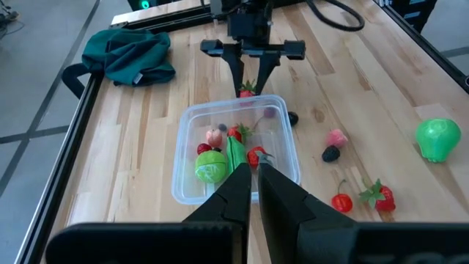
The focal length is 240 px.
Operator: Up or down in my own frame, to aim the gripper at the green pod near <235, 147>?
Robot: Down.
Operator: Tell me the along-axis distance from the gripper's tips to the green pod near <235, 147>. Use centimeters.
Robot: Around 26.5 centimeters.
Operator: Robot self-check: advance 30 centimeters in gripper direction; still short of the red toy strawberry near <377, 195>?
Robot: No.
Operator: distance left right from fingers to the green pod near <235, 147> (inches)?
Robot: Left: 0.5 inches.
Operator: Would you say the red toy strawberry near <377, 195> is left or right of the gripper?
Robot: Right.
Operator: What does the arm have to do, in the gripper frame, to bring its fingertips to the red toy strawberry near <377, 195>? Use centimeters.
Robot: Right: 17.8 centimeters / down: 13.0 centimeters / forward: 17.3 centimeters.
